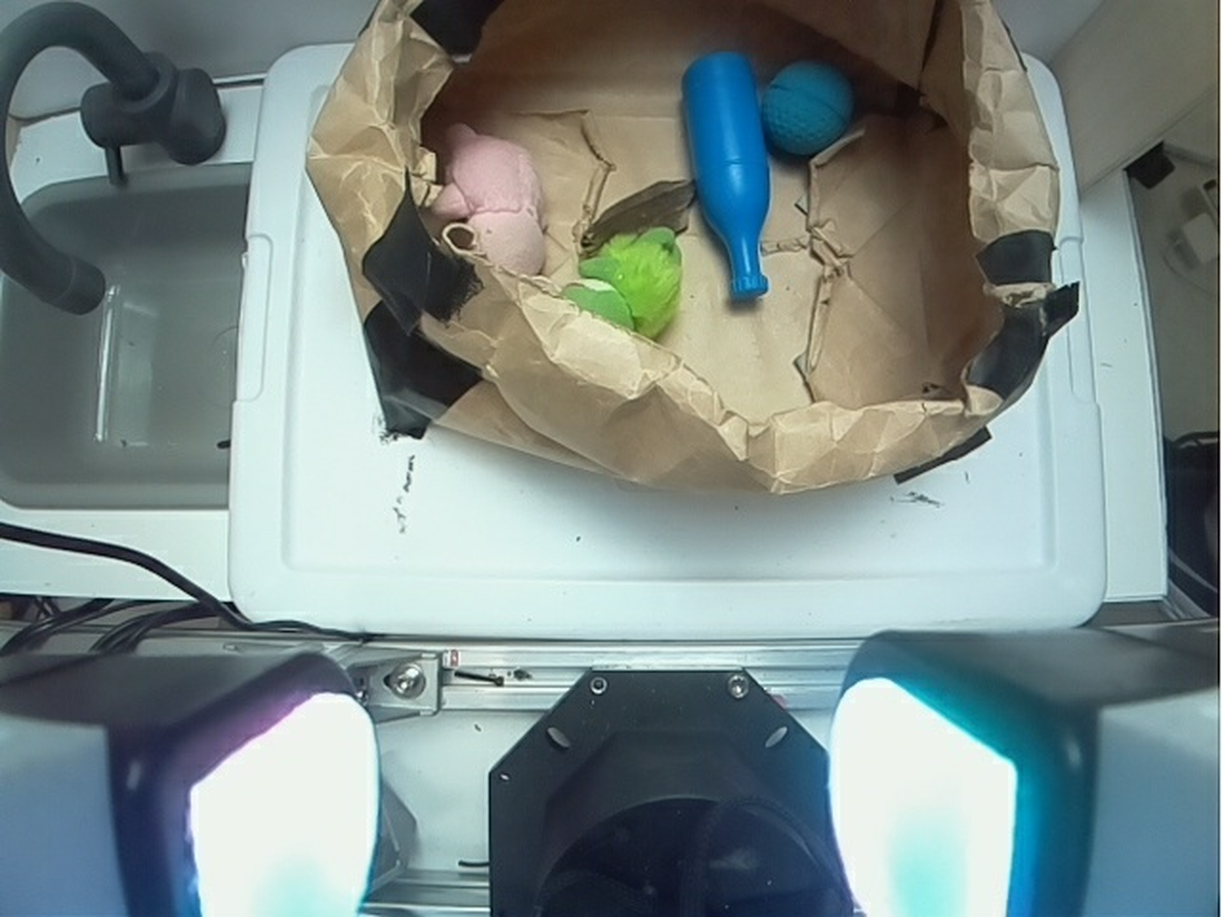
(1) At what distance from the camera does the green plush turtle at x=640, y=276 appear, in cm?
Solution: 25.8
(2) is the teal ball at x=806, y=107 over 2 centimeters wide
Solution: Yes
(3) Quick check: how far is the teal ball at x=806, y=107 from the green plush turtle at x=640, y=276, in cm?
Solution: 10.8
